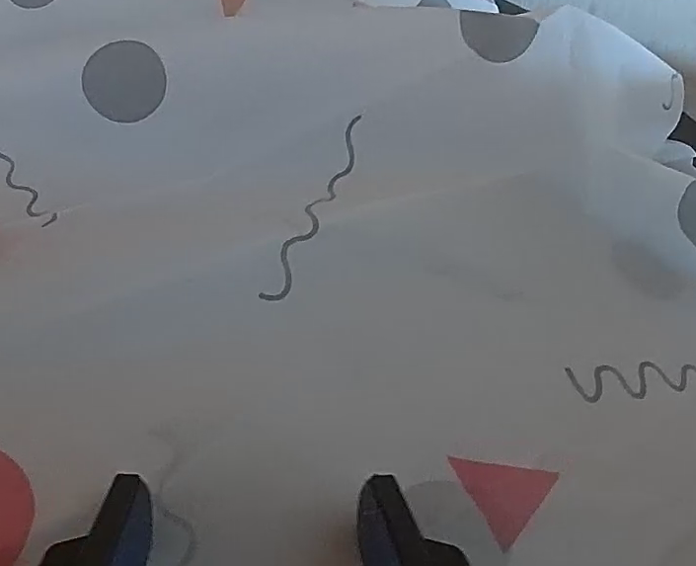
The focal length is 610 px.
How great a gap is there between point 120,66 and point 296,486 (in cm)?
15.3

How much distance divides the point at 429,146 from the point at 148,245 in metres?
0.103

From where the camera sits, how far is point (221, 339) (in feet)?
0.499

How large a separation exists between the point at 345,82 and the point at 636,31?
0.319m

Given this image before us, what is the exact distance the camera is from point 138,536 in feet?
0.314

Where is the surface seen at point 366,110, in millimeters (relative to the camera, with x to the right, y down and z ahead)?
(8, -60, 205)

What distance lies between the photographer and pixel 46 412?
128 mm

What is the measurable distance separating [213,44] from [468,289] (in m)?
0.117

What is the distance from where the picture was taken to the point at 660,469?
141 millimetres

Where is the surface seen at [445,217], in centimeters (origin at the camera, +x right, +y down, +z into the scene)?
(3.3, -2.2, 20.0)

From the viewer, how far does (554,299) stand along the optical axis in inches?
7.16

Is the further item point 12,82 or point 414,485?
point 12,82

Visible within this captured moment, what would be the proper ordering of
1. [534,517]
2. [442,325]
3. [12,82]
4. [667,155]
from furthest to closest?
[667,155] → [12,82] → [442,325] → [534,517]

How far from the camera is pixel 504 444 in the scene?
141mm

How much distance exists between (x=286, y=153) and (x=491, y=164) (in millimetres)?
74

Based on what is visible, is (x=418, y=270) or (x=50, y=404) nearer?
(x=50, y=404)

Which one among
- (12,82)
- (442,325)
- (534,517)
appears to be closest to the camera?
(534,517)

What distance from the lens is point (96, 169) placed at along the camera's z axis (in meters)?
0.197

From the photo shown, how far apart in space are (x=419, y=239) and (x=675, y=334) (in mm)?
92

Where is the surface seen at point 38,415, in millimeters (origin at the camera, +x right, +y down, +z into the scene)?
(-72, 31, 127)

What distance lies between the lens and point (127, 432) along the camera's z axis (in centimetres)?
12.8

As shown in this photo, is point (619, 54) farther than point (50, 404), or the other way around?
point (619, 54)

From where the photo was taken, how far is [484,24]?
20.1 centimetres
